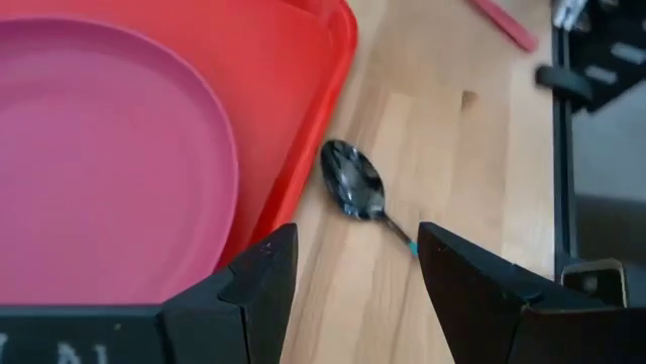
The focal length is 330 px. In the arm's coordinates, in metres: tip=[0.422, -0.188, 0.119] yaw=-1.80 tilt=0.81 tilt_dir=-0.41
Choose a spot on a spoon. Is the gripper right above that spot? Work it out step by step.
Spoon: at (350, 176)
Going straight down, the gripper lands at: (308, 290)
Offset right in the picture ≈ 0.025 m
Offset up in the picture ≈ 0.074 m
Picture right, in the arm's axes = (cos(yaw), sin(yaw)) = (cos(-1.80), sin(-1.80)) = (-0.227, -0.974)
Picture up, in the arm's axes = (-sin(yaw), cos(yaw)) = (0.974, -0.227)
Move = offset right × picture right + offset up × picture up = 0.025 × (-0.227, -0.974) + 0.074 × (0.974, -0.227) = (0.066, -0.041) m
New position = tip + move = (0.422, -0.188) + (0.066, -0.041) = (0.488, -0.229) m
Distance to move = √(0.066² + (-0.041)²) = 0.078 m
Lined up (within 0.02 m)? 0.078 ≥ 0.02, so no
